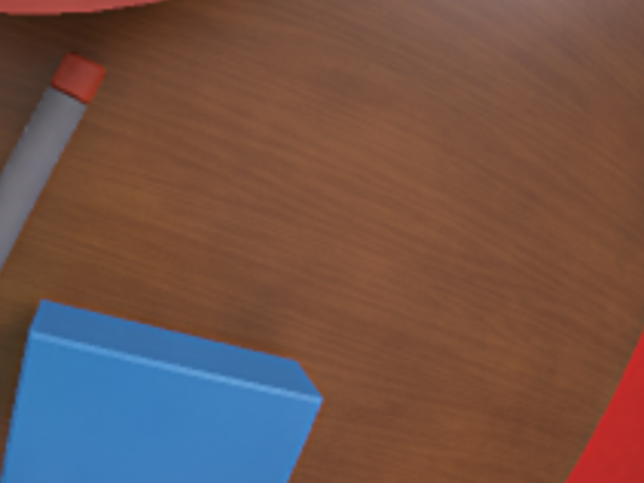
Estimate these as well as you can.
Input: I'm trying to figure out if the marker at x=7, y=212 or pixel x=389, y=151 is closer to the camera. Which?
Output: The marker at x=7, y=212 is closest.
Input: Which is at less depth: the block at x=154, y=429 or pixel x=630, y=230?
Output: I'd say the block at x=154, y=429.
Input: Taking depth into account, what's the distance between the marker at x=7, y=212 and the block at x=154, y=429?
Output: Roughly 2.6 inches.
